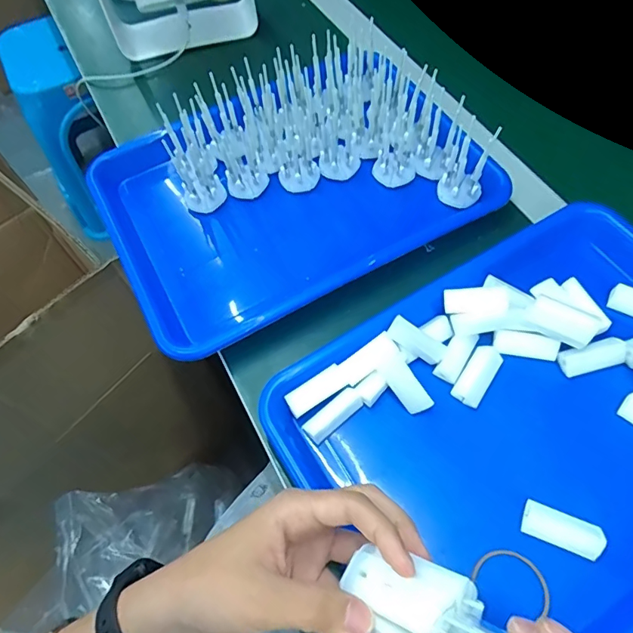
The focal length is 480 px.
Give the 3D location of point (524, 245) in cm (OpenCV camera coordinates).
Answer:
(16.8, -5.8, 39.0)

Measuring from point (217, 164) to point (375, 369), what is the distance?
0.261 metres

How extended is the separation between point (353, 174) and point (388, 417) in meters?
0.237

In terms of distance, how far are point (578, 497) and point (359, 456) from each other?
5.80 inches

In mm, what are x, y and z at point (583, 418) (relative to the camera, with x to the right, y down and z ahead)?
(191, 73, 346)

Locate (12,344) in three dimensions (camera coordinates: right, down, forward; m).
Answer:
(-0.291, 0.027, 0.463)

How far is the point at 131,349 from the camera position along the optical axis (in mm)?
604

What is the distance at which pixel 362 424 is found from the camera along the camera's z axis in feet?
1.166

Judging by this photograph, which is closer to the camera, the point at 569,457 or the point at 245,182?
the point at 569,457

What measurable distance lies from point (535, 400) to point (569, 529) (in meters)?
0.087

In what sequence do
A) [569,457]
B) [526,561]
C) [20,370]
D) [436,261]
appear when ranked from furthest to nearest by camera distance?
[20,370], [436,261], [569,457], [526,561]

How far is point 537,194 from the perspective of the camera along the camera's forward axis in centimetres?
44.8

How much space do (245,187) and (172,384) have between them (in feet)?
1.257

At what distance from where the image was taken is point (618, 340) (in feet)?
1.178

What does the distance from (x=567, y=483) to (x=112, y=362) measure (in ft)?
1.640

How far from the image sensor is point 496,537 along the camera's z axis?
1.042 ft

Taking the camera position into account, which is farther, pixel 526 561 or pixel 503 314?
pixel 503 314

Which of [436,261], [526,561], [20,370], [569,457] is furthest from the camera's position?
[20,370]

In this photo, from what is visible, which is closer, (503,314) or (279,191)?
(503,314)

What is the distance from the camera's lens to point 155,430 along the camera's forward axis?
0.749 metres

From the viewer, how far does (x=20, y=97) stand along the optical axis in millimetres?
1074

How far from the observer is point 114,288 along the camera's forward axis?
1.738ft

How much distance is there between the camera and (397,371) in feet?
1.165
